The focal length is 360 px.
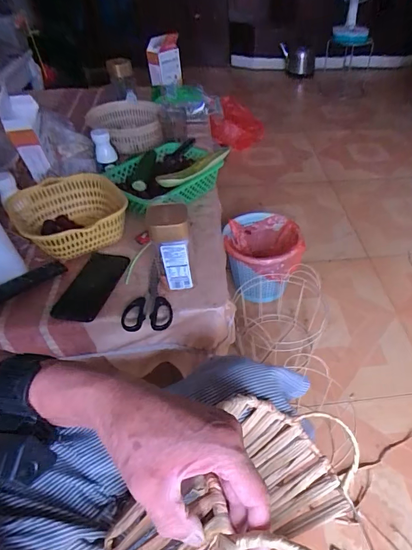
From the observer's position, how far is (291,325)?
3.599ft

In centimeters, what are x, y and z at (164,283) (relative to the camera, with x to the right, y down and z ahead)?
(-6.6, 2.4, 66.3)

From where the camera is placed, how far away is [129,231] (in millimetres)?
781

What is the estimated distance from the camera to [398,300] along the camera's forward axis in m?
1.13

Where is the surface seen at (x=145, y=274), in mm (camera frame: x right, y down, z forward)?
(-103, 8, 697)

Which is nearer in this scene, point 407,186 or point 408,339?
point 408,339

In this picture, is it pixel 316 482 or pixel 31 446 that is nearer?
pixel 31 446

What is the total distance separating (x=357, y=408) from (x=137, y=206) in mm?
731

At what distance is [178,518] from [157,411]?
2.90 inches

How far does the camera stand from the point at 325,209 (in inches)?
60.36

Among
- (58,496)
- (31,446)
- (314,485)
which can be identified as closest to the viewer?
(31,446)

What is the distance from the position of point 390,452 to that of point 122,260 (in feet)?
2.50

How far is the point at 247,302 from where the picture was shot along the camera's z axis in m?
1.18

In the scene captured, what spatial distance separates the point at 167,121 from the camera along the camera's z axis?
3.289 feet

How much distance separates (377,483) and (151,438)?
75.9cm

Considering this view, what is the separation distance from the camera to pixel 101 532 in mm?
346

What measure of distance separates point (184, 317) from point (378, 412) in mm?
615

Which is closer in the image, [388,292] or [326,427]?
[326,427]

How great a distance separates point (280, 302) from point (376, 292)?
35.3 cm

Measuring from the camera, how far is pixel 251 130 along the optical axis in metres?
1.96

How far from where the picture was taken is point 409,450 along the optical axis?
29.97 inches

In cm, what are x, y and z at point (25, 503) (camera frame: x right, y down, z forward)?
(-17.1, 22.6, 35.4)

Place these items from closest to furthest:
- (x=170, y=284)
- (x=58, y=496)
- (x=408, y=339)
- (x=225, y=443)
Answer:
(x=225, y=443) < (x=58, y=496) < (x=170, y=284) < (x=408, y=339)
